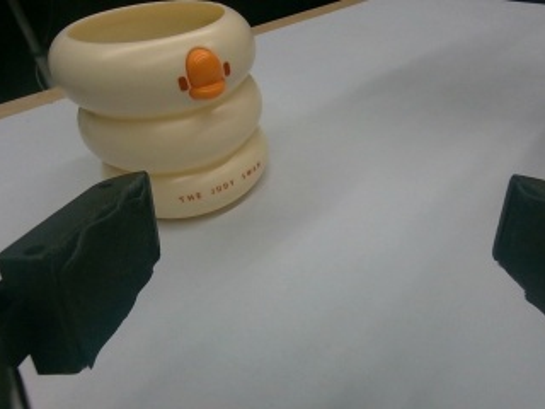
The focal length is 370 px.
<question>camera to the point at [378, 167] distance pls
Answer in inches.</question>
<answer>Depth: 9.7 inches.</answer>
<question>camera to the point at [159, 391] distance pls
Answer in inches.</question>
<answer>Depth: 5.7 inches.</answer>
<question>camera to the point at [373, 256] distance pls
Answer in inches.</question>
<answer>Depth: 7.3 inches.</answer>
<question>camera to the point at [147, 155] distance pls
Answer in inches.</question>
<answer>Depth: 7.4 inches.</answer>
<question>camera to the point at [280, 222] distance pls
Answer in inches.</question>
<answer>Depth: 8.4 inches.</answer>
<question>camera to the point at [87, 70] distance pls
Answer in inches.</question>
<answer>Depth: 6.6 inches.</answer>
<question>Taking depth into account, what's the distance between the point at [424, 115] and the point at [159, 391] (inches)?</question>
<answer>Around 10.7 inches, point to point.</answer>
<question>Measure the straight-line distance from the point at [87, 70] to the point at [280, 222]. Answer in inches.</question>
<answer>About 4.7 inches.</answer>
